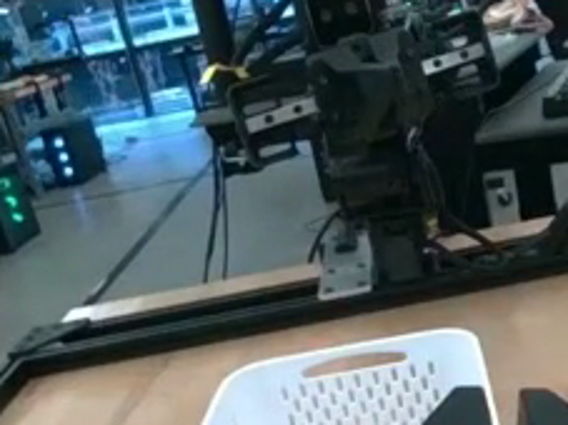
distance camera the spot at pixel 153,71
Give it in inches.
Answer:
Approximately 199 in
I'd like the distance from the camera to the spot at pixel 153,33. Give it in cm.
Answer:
Approximately 499 cm
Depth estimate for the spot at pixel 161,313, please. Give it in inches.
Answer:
Approximately 33 in
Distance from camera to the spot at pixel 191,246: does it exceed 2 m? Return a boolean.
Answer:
True
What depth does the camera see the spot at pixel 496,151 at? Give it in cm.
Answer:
Approximately 107 cm
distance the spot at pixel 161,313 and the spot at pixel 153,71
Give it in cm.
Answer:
Approximately 434 cm
